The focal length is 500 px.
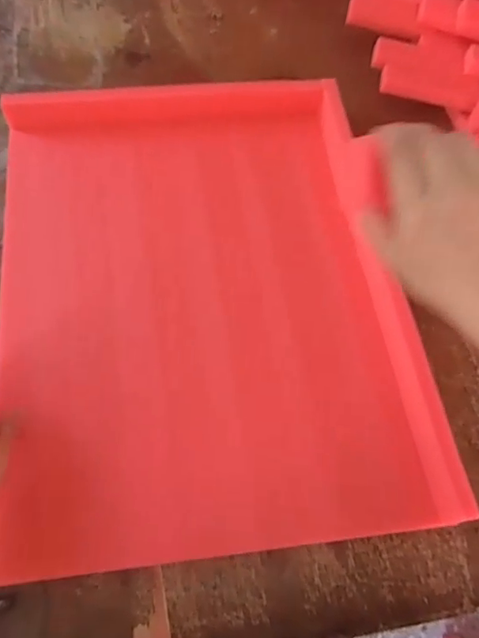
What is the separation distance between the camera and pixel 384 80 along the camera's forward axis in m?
0.736

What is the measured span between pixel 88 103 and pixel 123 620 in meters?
0.641

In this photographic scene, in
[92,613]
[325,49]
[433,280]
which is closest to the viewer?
[433,280]

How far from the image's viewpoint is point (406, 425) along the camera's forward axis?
0.526 meters

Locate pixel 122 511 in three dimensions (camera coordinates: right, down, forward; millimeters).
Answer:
(-118, 191, 475)

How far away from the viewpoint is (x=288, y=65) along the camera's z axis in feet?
2.586

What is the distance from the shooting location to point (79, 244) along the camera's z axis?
1.934 ft

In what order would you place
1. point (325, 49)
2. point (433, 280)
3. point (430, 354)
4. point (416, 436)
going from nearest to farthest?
point (433, 280) < point (416, 436) < point (430, 354) < point (325, 49)

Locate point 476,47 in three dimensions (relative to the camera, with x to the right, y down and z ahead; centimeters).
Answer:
(33.1, -38.2, 74.2)

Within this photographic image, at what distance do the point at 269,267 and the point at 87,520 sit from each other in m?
0.343

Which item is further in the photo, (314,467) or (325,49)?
(325,49)

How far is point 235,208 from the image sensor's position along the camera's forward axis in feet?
2.104

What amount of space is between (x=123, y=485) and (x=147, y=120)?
1.617 ft

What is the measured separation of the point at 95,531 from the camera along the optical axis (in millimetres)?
462

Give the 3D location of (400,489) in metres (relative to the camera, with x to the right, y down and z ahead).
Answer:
(0.153, 0.167, 0.484)

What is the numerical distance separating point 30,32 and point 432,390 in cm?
78.5

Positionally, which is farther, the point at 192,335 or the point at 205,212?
the point at 205,212

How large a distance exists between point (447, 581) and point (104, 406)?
377 mm

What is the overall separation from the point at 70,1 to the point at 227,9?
26.0 centimetres

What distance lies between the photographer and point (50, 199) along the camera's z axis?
0.618 meters

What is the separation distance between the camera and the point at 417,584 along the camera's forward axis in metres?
0.477

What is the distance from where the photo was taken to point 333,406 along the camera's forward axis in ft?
1.682
